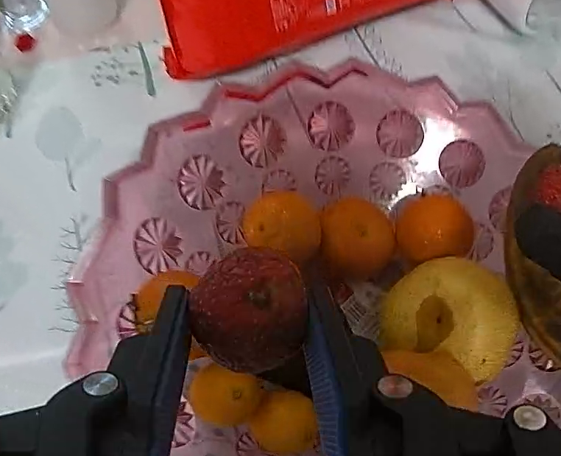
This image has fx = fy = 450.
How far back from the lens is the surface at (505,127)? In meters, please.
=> 0.245 m
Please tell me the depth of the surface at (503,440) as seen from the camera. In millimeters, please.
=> 70 mm
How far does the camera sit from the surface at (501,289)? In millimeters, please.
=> 195 mm
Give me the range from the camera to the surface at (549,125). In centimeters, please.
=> 34.4 cm
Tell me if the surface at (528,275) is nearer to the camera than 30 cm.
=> Yes
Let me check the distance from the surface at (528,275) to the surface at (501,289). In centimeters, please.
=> 2.0 cm
